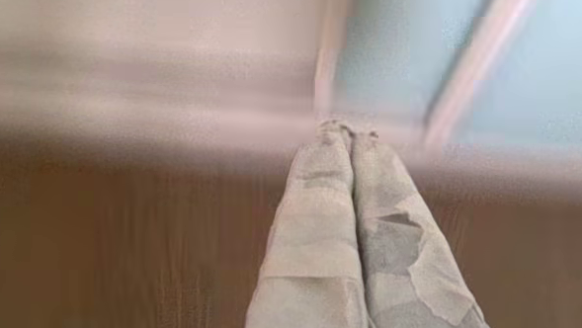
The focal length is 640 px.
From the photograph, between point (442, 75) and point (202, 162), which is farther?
point (202, 162)

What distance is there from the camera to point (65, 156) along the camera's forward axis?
90.6 cm

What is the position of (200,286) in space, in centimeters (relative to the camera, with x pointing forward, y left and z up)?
(84.1, 12.0, -16.3)

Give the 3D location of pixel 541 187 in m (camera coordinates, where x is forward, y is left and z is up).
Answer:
(0.894, -0.353, -0.033)

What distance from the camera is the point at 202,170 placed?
0.888 m

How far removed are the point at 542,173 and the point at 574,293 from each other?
0.195m

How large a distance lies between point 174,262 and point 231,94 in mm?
243

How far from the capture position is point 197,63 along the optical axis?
2.957 feet

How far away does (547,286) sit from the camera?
90.6cm

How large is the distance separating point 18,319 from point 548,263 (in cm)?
73.5

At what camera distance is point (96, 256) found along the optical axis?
2.777 feet

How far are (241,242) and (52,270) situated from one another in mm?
252

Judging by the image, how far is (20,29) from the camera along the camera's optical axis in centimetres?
90.1

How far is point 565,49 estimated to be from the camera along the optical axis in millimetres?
602

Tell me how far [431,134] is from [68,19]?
1.754 feet

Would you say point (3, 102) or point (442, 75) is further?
point (3, 102)

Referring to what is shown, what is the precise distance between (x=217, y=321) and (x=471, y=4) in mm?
496

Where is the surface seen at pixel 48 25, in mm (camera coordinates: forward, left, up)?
(906, 343, 196)

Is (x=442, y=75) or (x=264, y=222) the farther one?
(x=264, y=222)

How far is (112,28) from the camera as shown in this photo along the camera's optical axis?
0.914m

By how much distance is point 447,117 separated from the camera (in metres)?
0.733
